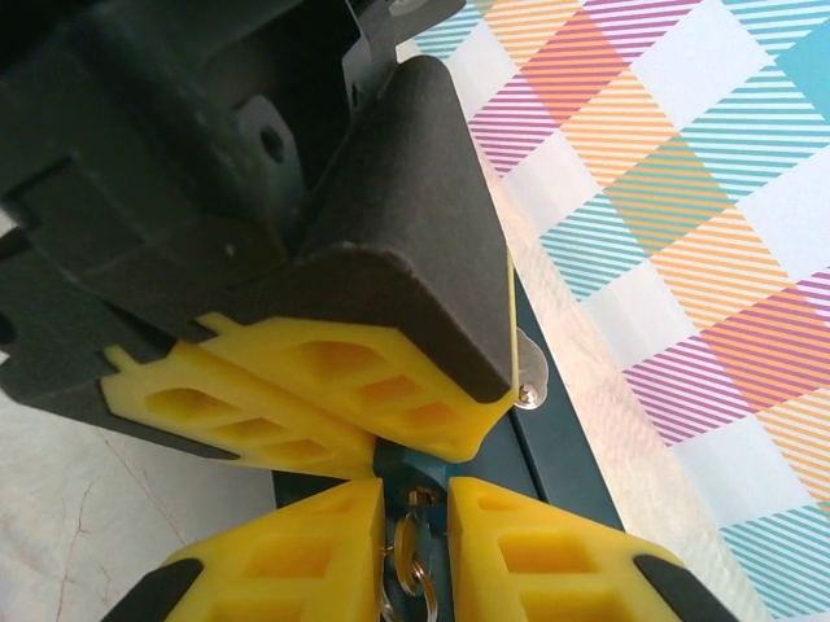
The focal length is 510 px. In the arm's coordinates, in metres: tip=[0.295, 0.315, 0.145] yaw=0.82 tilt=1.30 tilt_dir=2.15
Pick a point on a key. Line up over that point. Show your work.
Key: pixel (413, 551)
Where the gripper would land: (417, 504)
Error right in the picture ≈ 0.000 m
Error up in the picture ≈ -0.008 m
Picture right, in the arm's axes = (cos(yaw), sin(yaw)) = (cos(0.82), sin(0.82)) = (0.682, 0.731)
Picture up, in the arm's axes = (-sin(yaw), cos(yaw)) = (-0.731, 0.682)
Move = error right · picture right + error up · picture up = 0.000 · (0.682, 0.731) + (-0.008) · (-0.731, 0.682) = (0.006, -0.005) m
Goal = tip + move = (0.295, 0.315) + (0.006, -0.005) = (0.301, 0.310) m
Distance to move = √(0.006² + (-0.005)²) = 0.008 m
Lined up already (within 0.02 m)? 0.008 < 0.02, so yes
